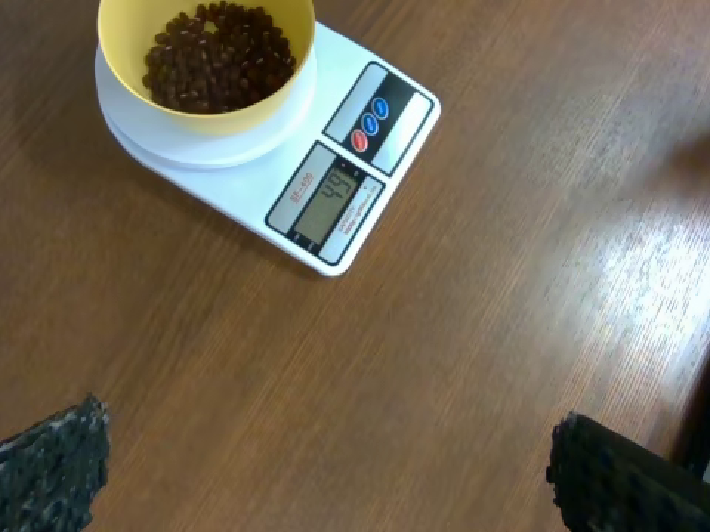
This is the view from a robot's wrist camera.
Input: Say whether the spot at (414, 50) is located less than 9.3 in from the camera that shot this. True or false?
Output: false
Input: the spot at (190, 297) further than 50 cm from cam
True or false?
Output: false
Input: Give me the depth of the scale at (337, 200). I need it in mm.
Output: ~320 mm
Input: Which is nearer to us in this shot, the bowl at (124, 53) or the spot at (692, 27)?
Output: the bowl at (124, 53)
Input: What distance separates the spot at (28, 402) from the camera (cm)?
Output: ~29 cm
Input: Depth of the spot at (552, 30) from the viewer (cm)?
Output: ~39 cm
